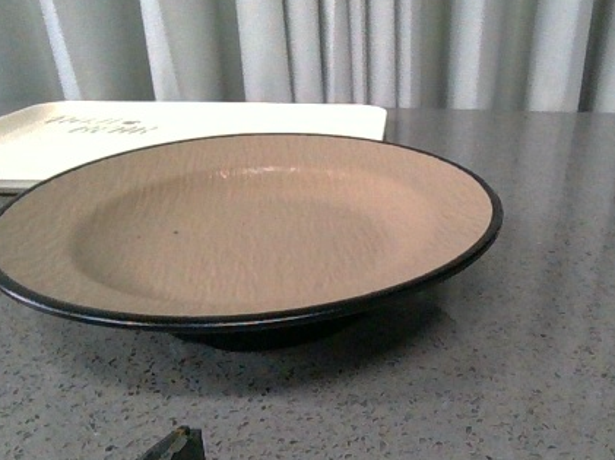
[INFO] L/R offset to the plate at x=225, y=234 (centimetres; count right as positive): -9.1
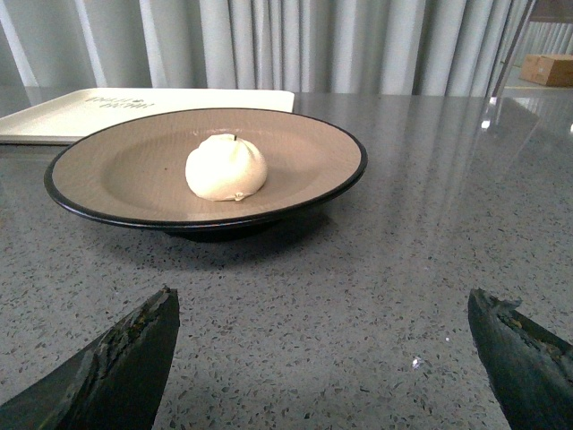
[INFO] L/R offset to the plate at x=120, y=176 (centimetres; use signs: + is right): -13.5
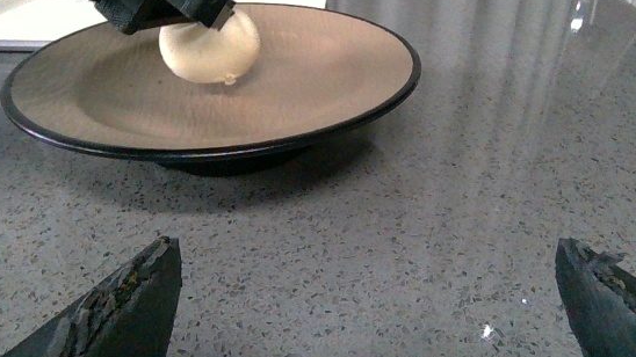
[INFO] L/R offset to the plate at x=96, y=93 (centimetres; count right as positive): -13.8
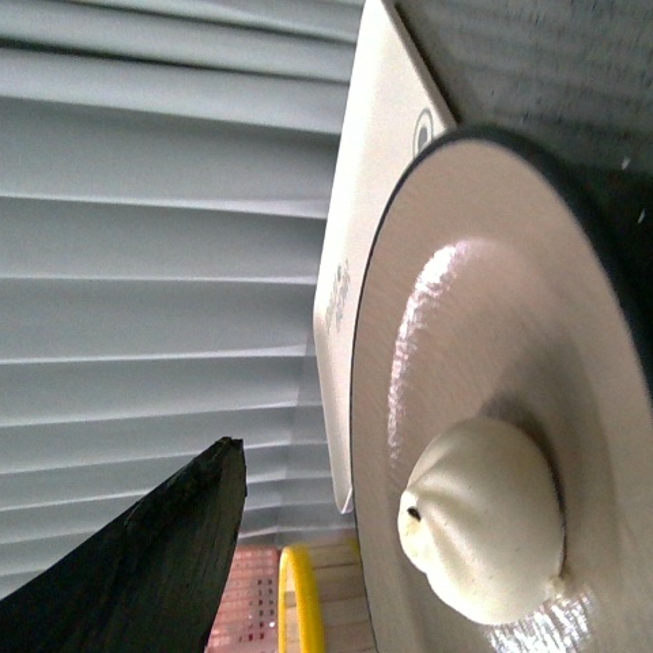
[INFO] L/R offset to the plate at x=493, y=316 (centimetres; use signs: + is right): 2.1
